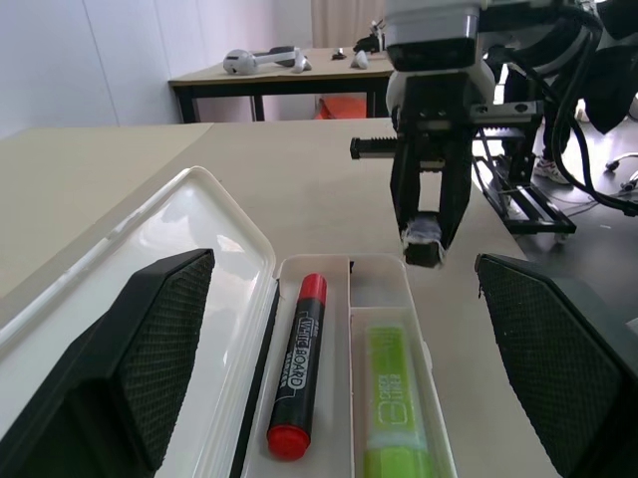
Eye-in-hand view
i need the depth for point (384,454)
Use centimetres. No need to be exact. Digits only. 15
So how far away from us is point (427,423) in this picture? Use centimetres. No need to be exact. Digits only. 16
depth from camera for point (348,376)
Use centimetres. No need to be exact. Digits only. 20
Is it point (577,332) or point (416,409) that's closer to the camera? point (577,332)
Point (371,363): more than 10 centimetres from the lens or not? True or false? true
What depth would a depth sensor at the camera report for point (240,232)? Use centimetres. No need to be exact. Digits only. 25
